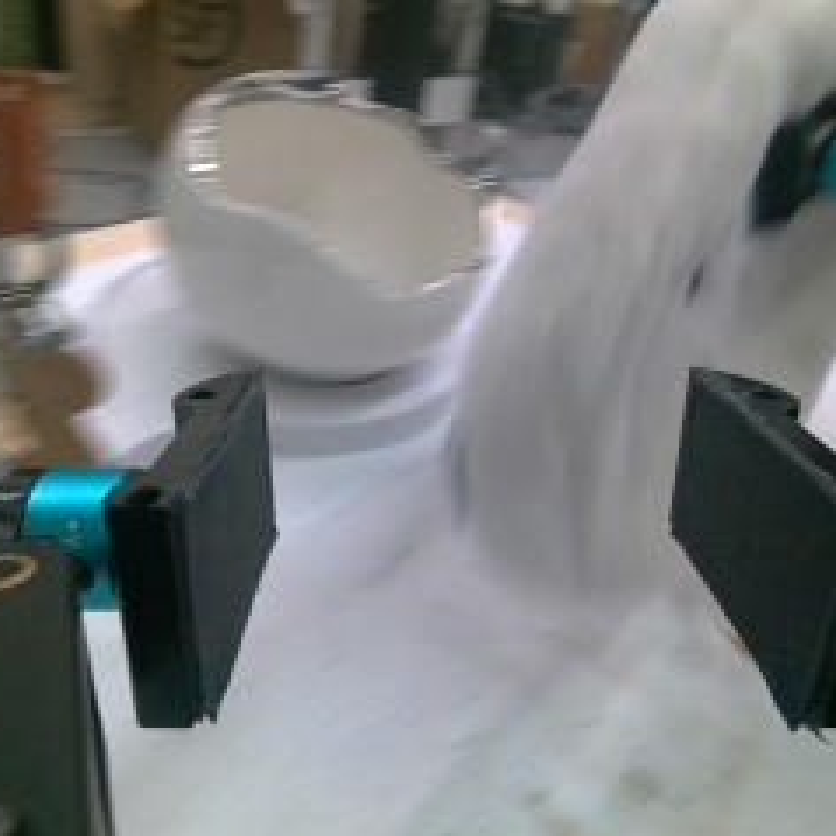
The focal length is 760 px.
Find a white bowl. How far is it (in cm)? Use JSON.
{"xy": [341, 218], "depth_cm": 33.9}
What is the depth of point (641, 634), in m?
0.246
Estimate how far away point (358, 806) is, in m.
0.181
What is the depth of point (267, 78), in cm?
29.5
